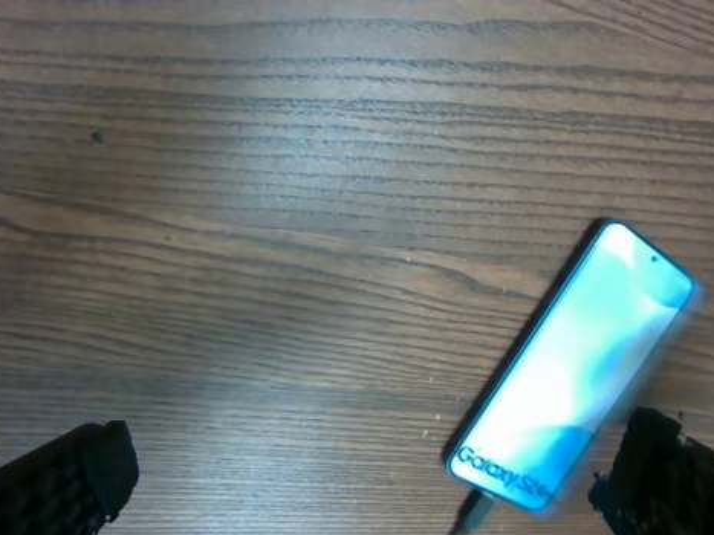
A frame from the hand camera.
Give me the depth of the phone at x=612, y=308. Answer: 25.9 cm
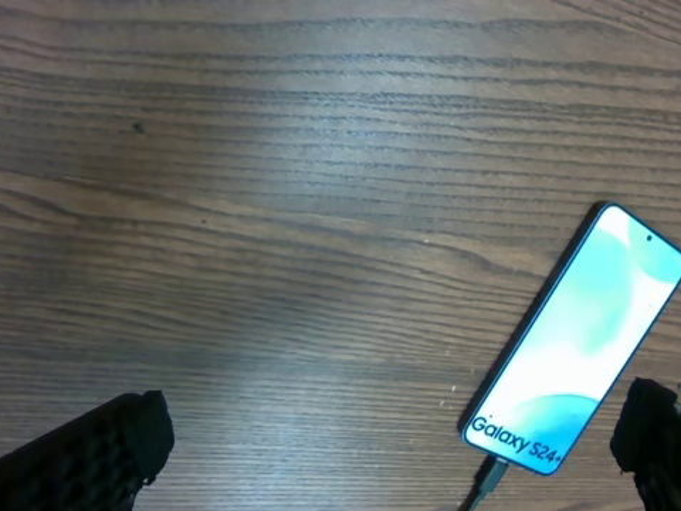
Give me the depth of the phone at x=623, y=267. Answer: 25.7 cm
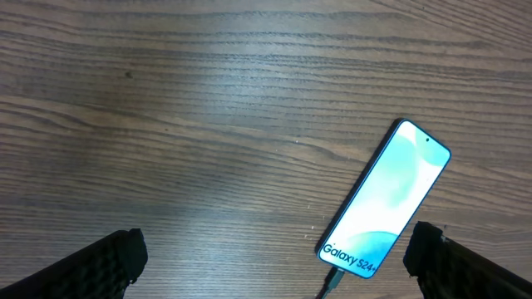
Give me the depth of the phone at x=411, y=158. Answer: 25.6 cm
